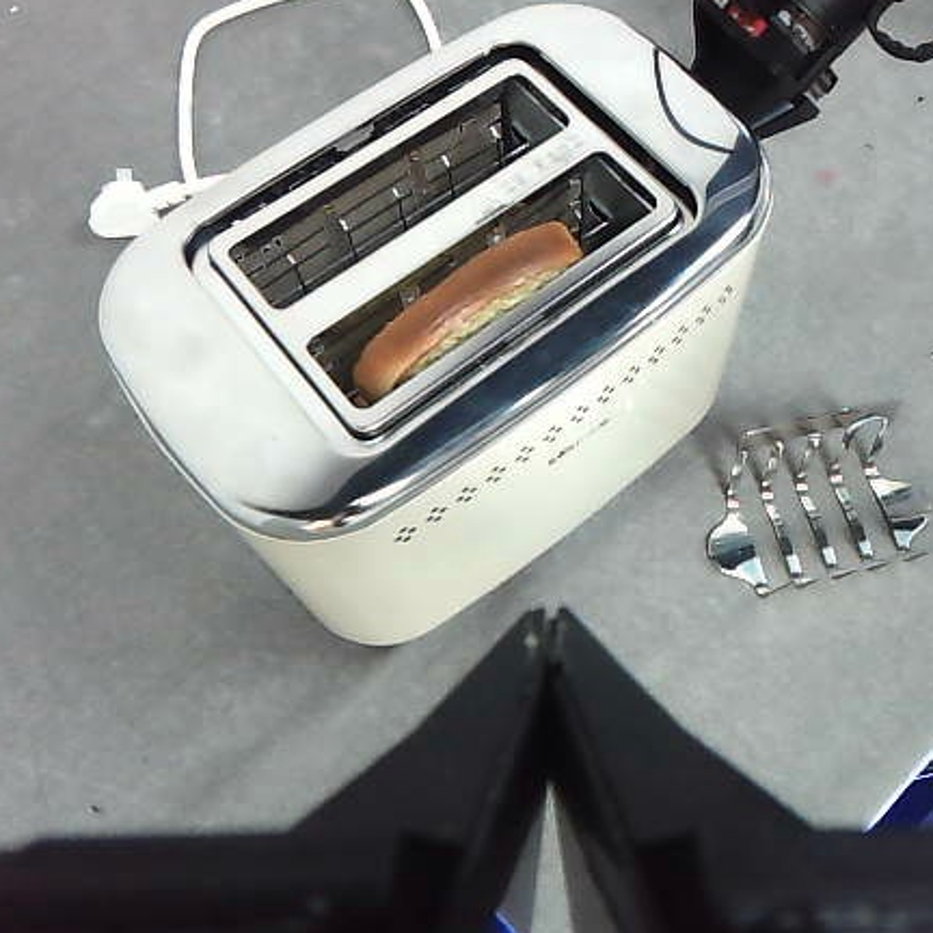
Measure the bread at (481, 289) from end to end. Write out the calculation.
Real size ≈ 9.6 cm
Edges: (352, 378), (567, 231)
Size in the image = √((567 − 352)² + (378 − 231)²) = 260 px
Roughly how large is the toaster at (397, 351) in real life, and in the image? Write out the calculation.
Real size ≈ 24.7 cm
Edges: (203, 497), (722, 108)
Size in the image = √((722 − 203)² + (497 − 108)²) = 649 px
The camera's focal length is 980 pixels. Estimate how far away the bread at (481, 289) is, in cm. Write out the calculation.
Distance from the camera = focal length × real size ÷ size in the image = 980 × 9.6 ÷ 260 = 36.2 cm
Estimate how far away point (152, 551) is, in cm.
51.0
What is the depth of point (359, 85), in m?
0.63
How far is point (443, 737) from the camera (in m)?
0.09
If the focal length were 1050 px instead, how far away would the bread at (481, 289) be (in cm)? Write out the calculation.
Distance from the camera = focal length × real size ÷ size in the image = 1050 × 9.6 ÷ 260 = 38.8 cm
